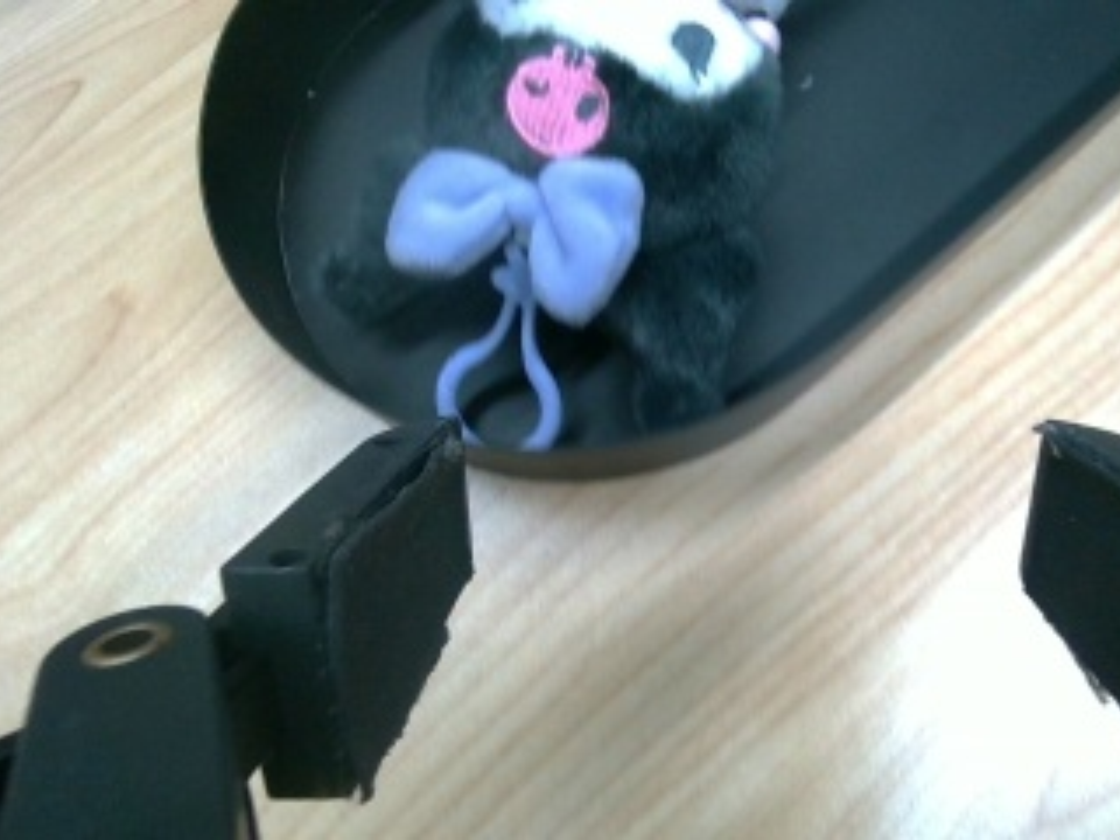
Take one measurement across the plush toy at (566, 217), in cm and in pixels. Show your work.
True span ~ 6.7 cm
Edges: (392, 207), (752, 229)
Span in pixels = sqrt((752 - 392)**2 + (229 - 207)**2) = 361 px
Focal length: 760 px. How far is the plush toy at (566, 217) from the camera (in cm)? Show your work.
Distance = focal length * true span / span in pixels = 760 * 6.7 / 361 = 14.1 cm
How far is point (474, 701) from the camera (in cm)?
15.8
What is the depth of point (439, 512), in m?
0.09
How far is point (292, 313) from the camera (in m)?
0.18
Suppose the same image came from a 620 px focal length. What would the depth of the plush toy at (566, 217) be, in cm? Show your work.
Distance = focal length * true span / span in pixels = 620 * 6.7 / 361 = 11.5 cm
